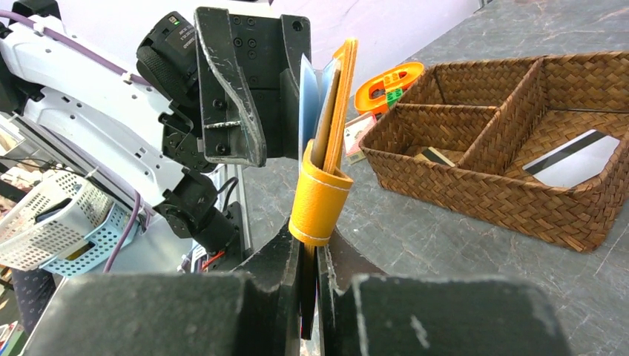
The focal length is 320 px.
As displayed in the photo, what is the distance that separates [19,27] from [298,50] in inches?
12.18

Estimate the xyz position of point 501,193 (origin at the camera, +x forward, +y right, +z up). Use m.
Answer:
(0.293, 0.174, -0.014)

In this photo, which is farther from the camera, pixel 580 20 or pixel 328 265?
pixel 580 20

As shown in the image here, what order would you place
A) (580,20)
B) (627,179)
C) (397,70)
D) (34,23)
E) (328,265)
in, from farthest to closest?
(397,70)
(580,20)
(34,23)
(627,179)
(328,265)

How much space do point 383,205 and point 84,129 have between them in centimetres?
40.1

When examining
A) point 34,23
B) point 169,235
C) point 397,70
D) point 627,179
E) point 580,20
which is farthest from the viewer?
point 169,235

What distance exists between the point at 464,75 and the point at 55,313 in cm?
51.6

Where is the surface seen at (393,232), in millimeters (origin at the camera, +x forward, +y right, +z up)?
(400, 101, -67)

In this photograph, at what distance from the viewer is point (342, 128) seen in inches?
3.80

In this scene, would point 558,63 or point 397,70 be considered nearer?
point 558,63

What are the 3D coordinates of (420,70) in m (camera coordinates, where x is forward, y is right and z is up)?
(0.599, 0.201, 0.204)

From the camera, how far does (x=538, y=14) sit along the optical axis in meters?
0.578

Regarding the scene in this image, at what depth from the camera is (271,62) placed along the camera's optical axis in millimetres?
227

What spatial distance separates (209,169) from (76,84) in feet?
0.549

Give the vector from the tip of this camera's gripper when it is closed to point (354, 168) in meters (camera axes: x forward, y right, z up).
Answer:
(0.388, 0.072, 0.034)

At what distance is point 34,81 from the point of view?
13.72 inches

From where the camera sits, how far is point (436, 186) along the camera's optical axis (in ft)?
1.183

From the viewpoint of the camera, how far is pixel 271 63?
22.7 cm

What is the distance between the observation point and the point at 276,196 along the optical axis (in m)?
0.601

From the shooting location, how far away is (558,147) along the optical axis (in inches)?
14.15

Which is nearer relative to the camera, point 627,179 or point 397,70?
point 627,179

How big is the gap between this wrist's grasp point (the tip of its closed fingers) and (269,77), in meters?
0.121

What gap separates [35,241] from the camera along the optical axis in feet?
2.275

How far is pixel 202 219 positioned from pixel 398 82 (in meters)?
0.431

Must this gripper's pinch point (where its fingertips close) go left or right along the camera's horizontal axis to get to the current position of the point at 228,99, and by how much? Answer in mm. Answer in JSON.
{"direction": "left", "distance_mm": 51}

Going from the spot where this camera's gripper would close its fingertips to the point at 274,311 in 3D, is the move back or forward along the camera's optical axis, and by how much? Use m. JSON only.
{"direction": "back", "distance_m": 0.103}

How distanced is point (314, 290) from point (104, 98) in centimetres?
35.9
